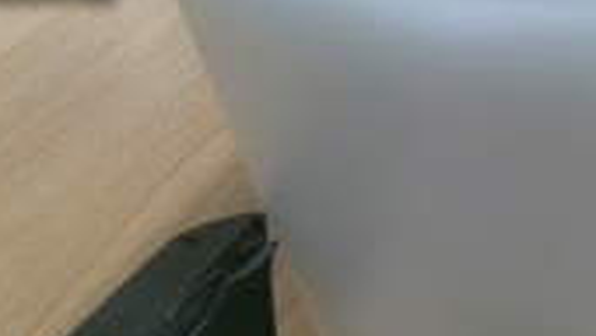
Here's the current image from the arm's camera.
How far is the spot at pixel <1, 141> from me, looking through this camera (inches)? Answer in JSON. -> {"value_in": 8.7}
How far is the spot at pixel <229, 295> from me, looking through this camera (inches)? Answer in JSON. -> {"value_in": 3.3}
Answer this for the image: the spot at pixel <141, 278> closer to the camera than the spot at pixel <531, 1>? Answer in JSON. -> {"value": false}
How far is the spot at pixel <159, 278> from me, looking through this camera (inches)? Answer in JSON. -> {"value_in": 3.3}
